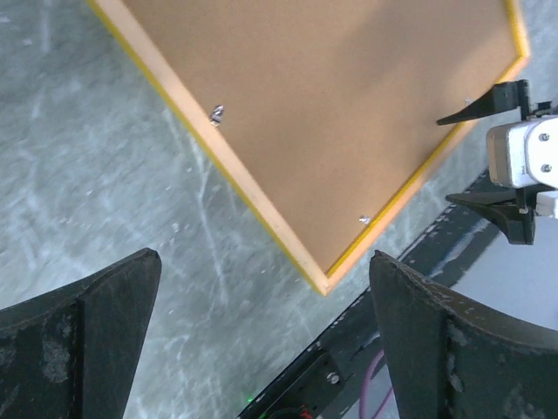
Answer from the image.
Q: depth of point (165, 160)
Use cm. Return JSON.
A: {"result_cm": 30.3}
Q: Depth of point (396, 189) from the viewer (cm)? Return JSON.
A: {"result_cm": 43.6}
Q: Is point (45, 353) farther from the camera than point (269, 265), or is it the other way around? Return JSON.
A: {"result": "point (269, 265)"}
Q: Which has the larger depth value, point (557, 23) or point (242, 213)? Return JSON.
A: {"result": "point (557, 23)"}
Q: Depth of point (277, 61) from the viewer (cm)? Return JSON.
A: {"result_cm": 33.1}
Q: Could you work out the distance between point (396, 189) and point (269, 265) (cm)? Return JSON.
A: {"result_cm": 17.5}
